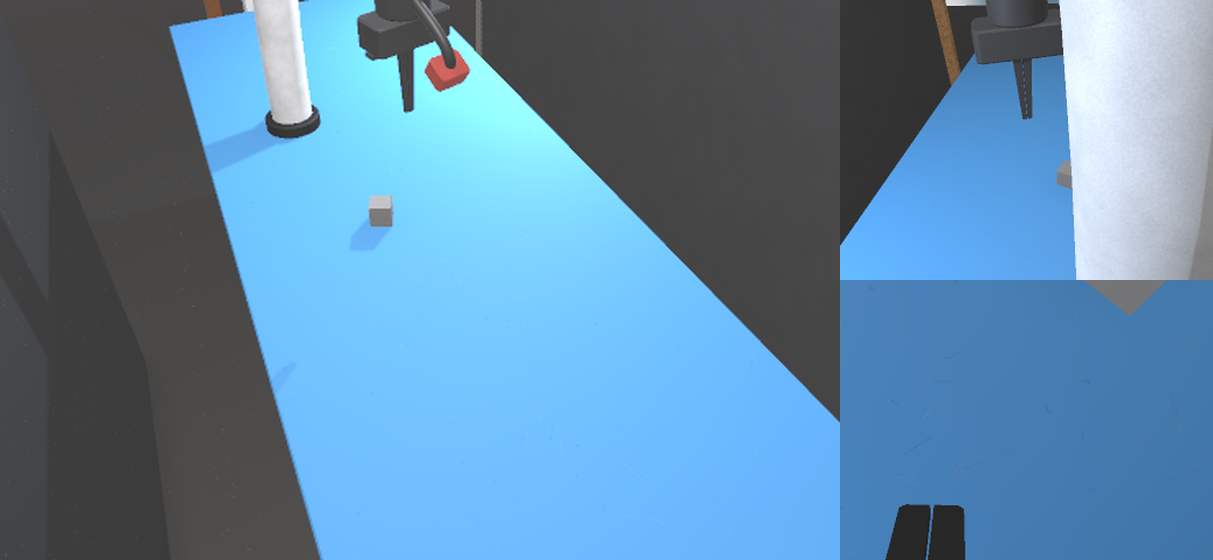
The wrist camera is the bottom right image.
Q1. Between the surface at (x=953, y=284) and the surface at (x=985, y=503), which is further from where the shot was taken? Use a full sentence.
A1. Of the pair the surface at (x=985, y=503) and the surface at (x=953, y=284), the one farther out is the surface at (x=985, y=503).

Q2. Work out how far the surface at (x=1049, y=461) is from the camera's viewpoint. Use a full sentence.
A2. From the viewpoint of this photo, the surface at (x=1049, y=461) is 31.1 centimeters away.

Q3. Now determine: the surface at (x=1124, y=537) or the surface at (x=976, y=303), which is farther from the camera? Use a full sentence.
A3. From the camera's viewpoint, the farther of the surface at (x=1124, y=537) and the surface at (x=976, y=303) is the surface at (x=1124, y=537).

